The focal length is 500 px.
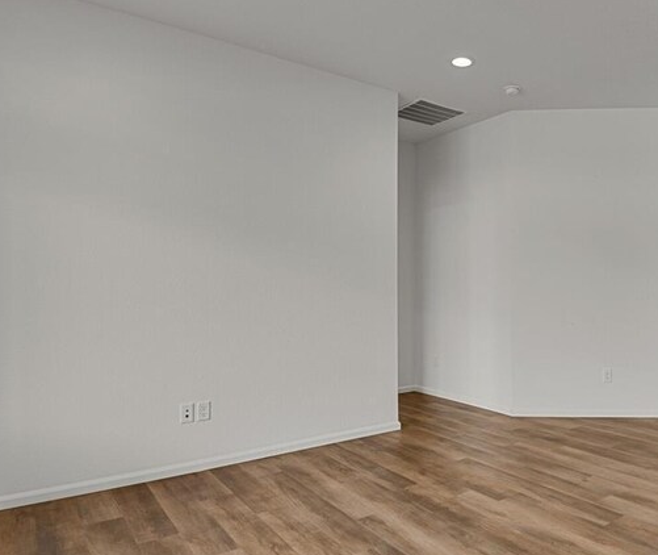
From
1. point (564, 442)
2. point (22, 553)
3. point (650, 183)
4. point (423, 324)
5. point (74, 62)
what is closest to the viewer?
point (22, 553)

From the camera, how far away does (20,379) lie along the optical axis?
268 centimetres

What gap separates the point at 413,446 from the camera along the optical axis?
3.56 meters

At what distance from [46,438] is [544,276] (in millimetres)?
3901

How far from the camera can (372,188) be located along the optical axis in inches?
155

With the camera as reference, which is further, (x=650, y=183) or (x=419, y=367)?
(x=419, y=367)

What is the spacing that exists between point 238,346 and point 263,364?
0.72ft

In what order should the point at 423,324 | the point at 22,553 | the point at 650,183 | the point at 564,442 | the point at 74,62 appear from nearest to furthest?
1. the point at 22,553
2. the point at 74,62
3. the point at 564,442
4. the point at 650,183
5. the point at 423,324

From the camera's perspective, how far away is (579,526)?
228cm

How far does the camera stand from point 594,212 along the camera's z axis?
4.36 metres

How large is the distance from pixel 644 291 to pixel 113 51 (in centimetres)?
445

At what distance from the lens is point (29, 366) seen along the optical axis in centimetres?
271

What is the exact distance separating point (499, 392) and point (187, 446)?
2.82 meters

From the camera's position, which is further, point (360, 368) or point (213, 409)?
point (360, 368)

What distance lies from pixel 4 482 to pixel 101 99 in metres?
2.10

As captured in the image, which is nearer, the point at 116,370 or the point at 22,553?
the point at 22,553

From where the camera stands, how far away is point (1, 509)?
8.62 feet

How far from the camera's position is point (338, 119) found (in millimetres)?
3782

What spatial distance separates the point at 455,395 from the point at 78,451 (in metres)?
3.48

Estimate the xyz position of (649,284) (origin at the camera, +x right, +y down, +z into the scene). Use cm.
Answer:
(284, 6, 427)

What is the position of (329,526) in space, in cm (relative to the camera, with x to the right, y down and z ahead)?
(0, 118, 237)

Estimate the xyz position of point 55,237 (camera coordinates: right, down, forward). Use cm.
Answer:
(-146, -21, 280)

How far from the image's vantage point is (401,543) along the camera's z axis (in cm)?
218
